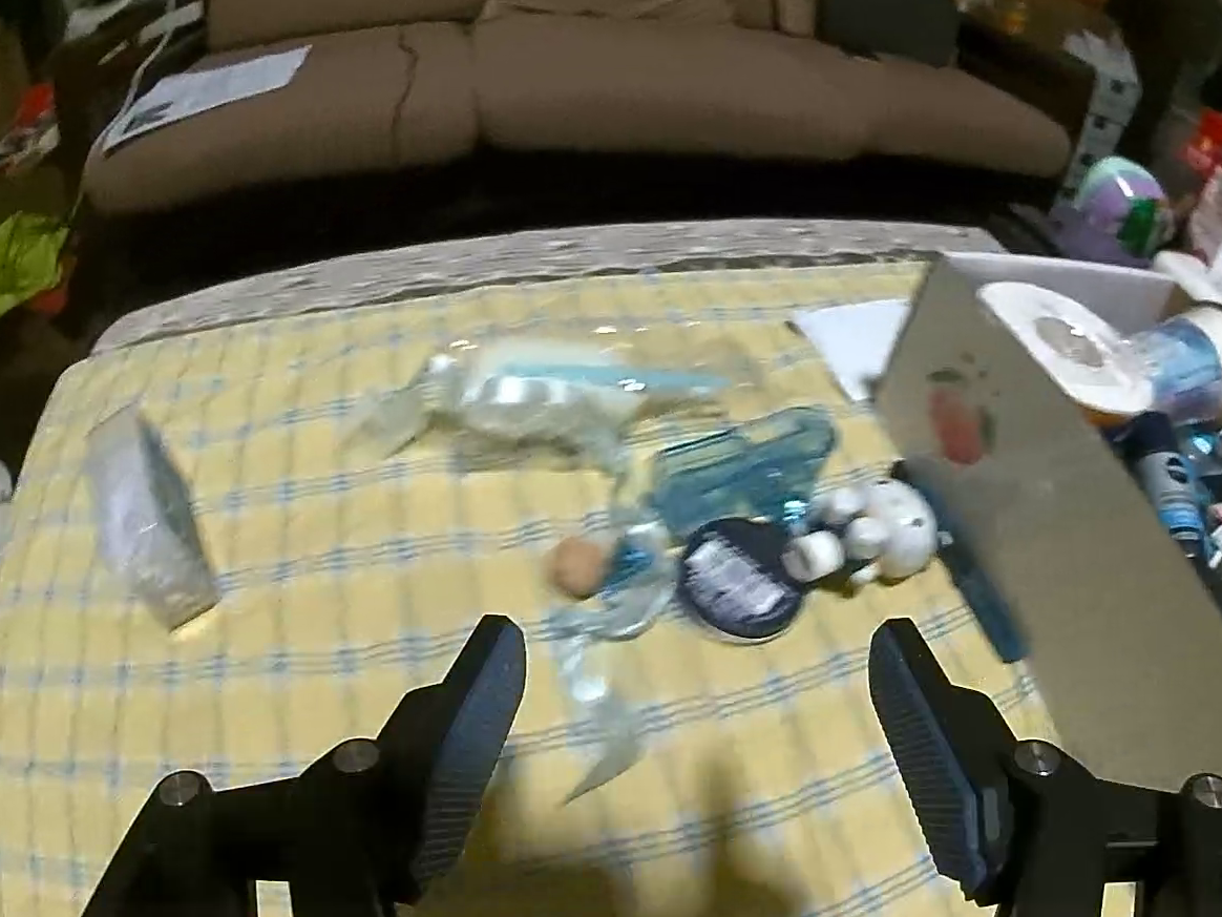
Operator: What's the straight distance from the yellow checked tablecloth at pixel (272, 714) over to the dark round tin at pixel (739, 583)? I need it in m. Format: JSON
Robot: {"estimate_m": 0.20}
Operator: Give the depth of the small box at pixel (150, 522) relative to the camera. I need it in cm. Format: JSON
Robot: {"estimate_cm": 18}
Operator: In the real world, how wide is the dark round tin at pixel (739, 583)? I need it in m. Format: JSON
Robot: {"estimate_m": 0.05}
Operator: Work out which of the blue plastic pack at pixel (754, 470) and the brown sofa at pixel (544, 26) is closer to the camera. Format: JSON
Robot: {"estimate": "blue plastic pack"}
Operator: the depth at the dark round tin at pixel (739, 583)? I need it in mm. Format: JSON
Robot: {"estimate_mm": 261}
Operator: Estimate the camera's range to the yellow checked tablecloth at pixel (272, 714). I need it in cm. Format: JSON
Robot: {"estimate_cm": 19}
